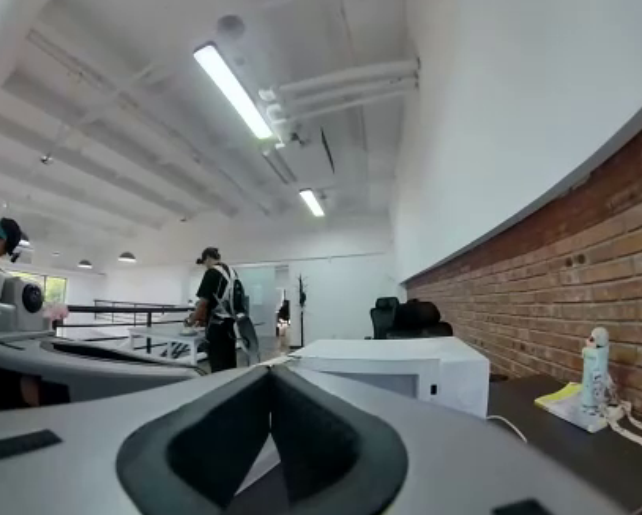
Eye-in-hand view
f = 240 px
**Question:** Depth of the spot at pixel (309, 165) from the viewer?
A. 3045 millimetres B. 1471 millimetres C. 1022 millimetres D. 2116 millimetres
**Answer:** A

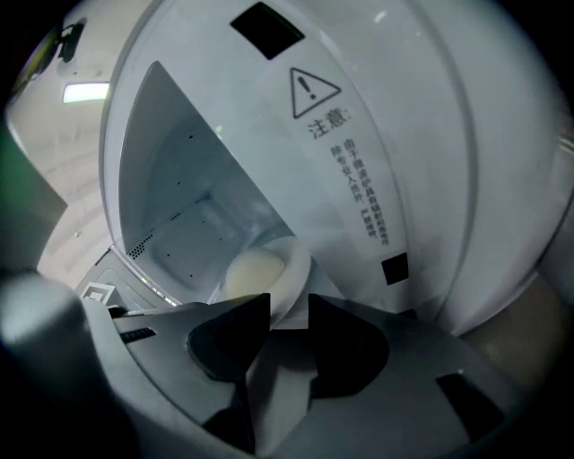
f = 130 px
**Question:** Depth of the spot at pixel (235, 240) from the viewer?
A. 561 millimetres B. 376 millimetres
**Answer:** B

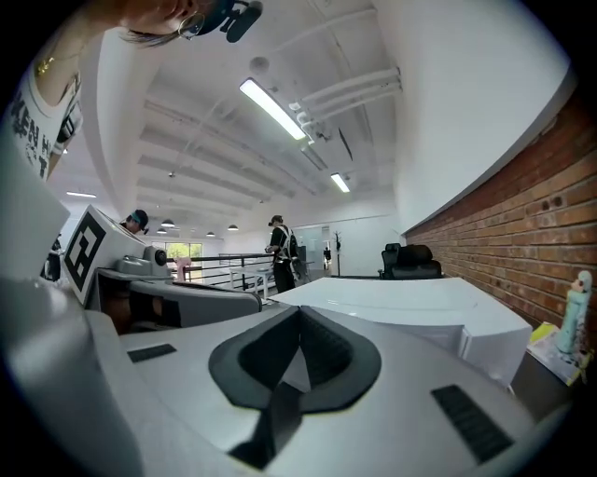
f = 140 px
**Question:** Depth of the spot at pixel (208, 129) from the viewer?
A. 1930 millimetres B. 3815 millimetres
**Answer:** A

